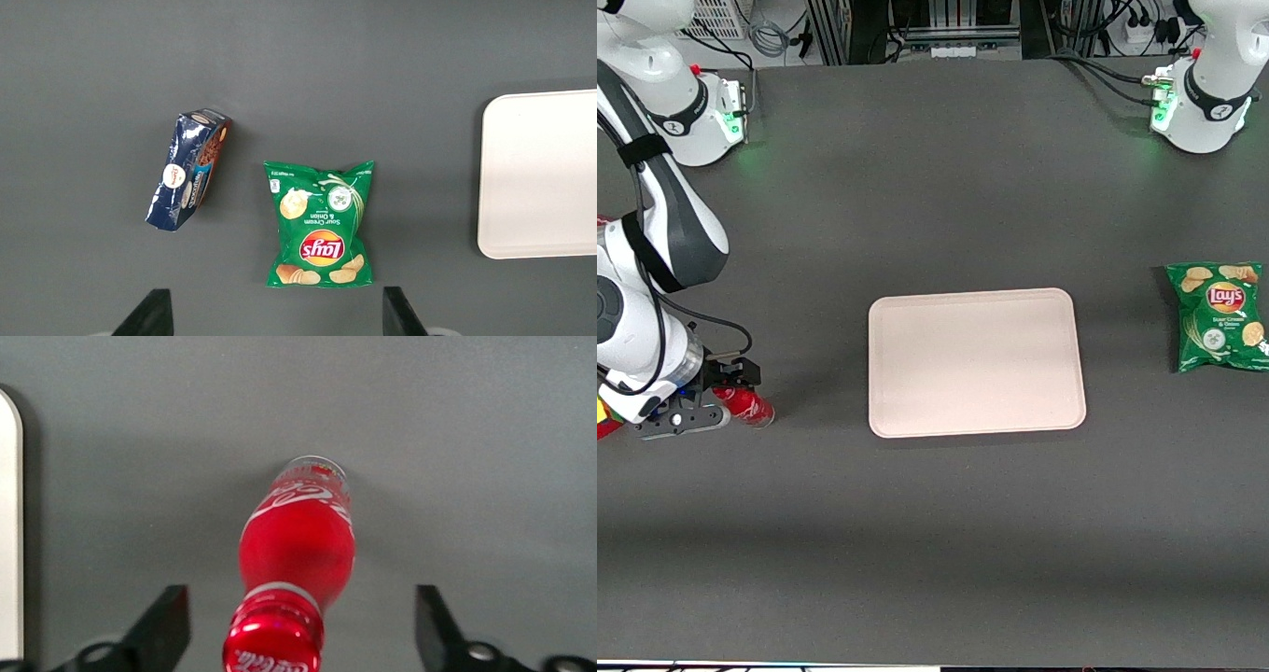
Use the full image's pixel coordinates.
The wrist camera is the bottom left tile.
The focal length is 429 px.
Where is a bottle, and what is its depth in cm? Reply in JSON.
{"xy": [294, 595], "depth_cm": 13.1}
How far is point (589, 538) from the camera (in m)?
0.29
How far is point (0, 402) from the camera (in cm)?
27.5
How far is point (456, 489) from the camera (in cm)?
28.9
